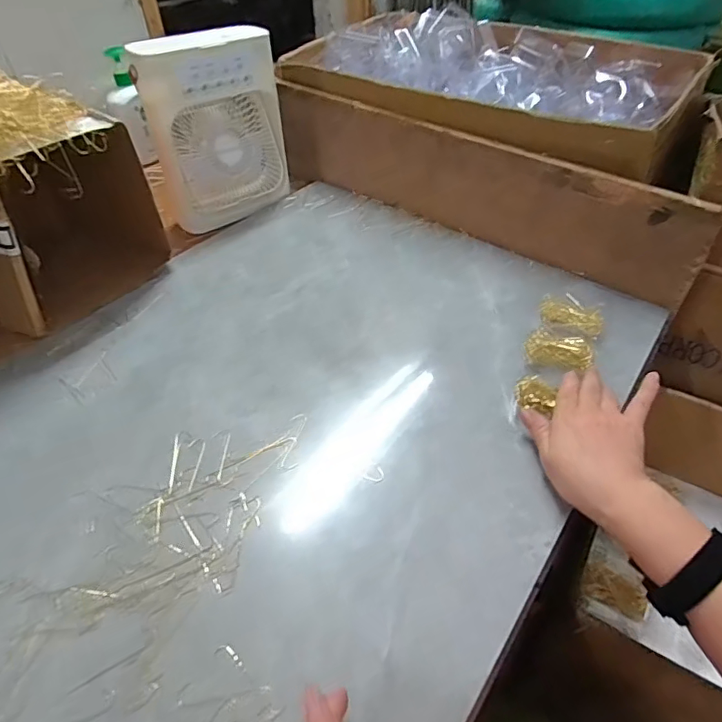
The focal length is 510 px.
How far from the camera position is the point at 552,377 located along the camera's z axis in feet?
1.80

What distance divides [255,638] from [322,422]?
0.20 meters

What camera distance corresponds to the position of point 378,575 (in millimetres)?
416

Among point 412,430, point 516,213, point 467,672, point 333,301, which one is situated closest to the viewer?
point 467,672

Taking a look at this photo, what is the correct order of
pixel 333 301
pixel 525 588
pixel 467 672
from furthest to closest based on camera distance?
1. pixel 333 301
2. pixel 525 588
3. pixel 467 672

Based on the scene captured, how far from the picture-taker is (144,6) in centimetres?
96.5

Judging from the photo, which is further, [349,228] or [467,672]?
[349,228]

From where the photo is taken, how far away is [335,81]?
0.79m

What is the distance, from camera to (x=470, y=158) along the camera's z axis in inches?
27.71

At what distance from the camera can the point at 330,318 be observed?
0.63 metres

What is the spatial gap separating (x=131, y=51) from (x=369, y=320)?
45.6 cm

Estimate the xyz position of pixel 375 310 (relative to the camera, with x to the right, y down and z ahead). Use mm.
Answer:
(20, -64, 640)

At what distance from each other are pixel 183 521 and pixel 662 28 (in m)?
1.45

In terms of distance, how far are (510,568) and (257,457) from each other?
0.25 meters

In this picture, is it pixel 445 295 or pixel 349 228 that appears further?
pixel 349 228

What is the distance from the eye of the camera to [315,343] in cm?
60.0

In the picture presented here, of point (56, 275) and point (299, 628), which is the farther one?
point (56, 275)

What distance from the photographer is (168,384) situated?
0.56m

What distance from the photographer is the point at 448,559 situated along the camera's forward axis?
16.54 inches

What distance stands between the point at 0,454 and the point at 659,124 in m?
0.83

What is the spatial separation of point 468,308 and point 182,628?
0.45 meters

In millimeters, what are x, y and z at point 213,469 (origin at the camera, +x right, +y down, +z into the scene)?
(-135, 99, 489)

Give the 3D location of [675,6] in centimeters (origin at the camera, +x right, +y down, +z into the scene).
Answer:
(73.0, -82.4, 110.7)
